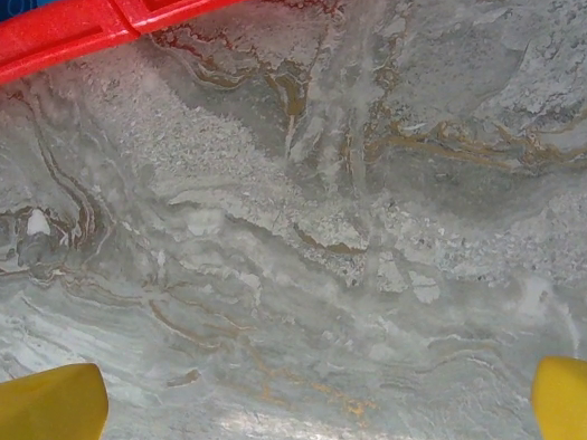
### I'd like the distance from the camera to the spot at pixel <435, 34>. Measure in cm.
20.0 centimeters

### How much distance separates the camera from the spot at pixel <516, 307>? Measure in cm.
18.7 centimeters

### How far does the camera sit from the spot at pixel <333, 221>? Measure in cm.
22.0 centimeters

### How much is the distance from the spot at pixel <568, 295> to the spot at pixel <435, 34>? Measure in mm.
131 millimeters

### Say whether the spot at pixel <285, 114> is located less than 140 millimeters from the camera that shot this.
No

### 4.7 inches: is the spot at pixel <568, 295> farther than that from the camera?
Yes

